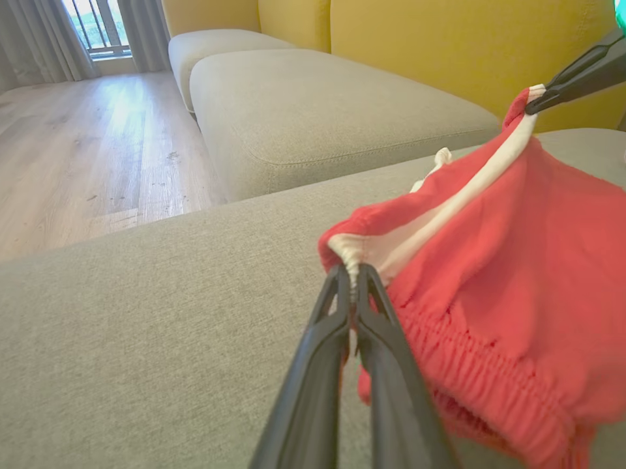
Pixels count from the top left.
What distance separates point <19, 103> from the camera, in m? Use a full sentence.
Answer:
From the viewpoint of this photo, point <19, 103> is 2.315 m away.
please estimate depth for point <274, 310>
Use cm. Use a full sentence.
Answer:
In camera coordinates, point <274, 310> has a depth of 19.7 cm.
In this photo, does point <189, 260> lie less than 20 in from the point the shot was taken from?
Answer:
yep
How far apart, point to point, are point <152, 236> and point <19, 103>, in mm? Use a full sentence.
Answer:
A straight line from point <152, 236> to point <19, 103> would be 2874 mm long.
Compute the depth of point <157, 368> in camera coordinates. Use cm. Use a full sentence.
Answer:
Point <157, 368> has a depth from the camera of 17.2 cm.
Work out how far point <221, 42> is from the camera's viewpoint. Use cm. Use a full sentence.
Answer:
Along the camera's viewing axis, point <221, 42> is 157.4 cm out.
